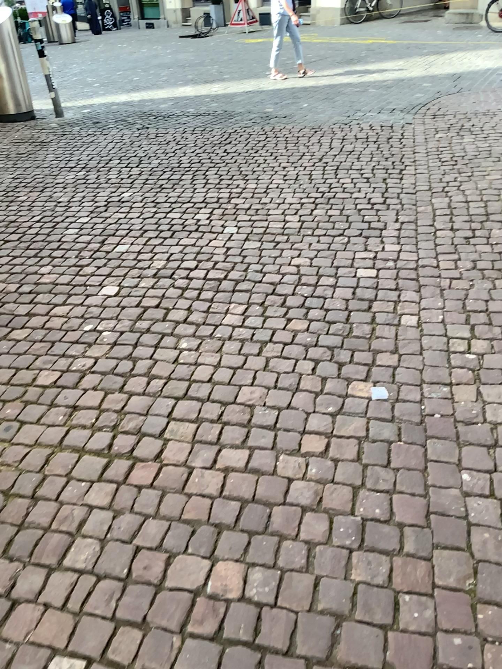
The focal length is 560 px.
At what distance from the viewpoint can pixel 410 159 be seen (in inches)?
185

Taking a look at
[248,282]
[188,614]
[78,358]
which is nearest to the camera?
[188,614]

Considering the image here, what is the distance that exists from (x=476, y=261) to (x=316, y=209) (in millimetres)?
1242

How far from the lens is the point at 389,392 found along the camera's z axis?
2182mm

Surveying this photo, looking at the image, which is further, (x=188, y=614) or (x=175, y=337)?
(x=175, y=337)

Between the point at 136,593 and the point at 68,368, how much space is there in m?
1.20

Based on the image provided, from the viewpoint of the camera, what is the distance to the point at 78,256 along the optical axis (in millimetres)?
3496

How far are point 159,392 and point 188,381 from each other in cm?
13

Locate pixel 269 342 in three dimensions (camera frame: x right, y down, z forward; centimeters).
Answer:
(9, 7, 254)

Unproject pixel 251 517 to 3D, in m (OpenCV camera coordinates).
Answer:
(0.00, 0.59, 1.74)

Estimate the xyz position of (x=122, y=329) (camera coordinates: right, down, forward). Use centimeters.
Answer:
(-62, 1, 272)

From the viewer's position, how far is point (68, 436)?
2.11 m

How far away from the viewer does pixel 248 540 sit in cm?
166

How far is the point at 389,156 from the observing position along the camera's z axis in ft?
15.9

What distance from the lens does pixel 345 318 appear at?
2660 millimetres

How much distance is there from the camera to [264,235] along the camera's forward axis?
3.55 meters

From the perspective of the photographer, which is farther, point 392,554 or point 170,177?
point 170,177

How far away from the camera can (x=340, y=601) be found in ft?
4.86

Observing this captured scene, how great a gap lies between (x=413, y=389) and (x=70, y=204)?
10.6ft

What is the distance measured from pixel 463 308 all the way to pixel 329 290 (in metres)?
0.66

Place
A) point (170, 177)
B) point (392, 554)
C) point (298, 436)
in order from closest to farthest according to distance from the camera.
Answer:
1. point (392, 554)
2. point (298, 436)
3. point (170, 177)

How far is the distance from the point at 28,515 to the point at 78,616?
43 centimetres

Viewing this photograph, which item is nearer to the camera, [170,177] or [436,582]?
[436,582]
